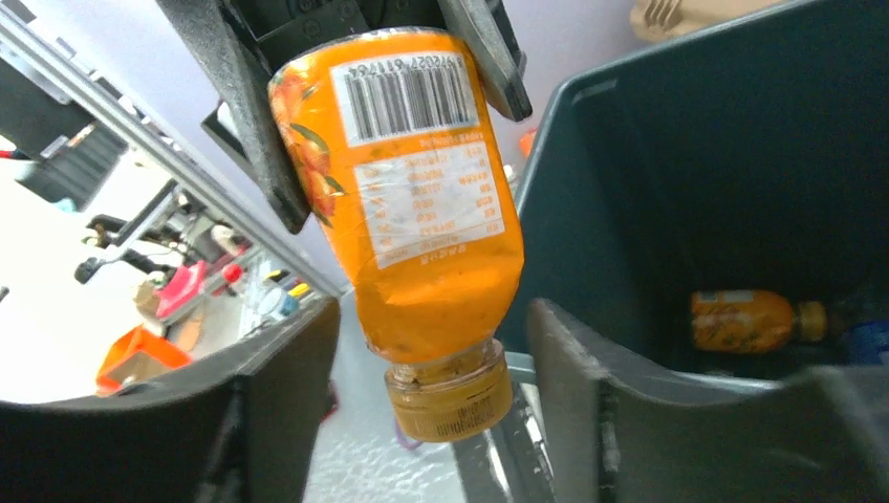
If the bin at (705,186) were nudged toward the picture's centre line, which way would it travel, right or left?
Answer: Left.
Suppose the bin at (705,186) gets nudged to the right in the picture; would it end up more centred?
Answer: No.
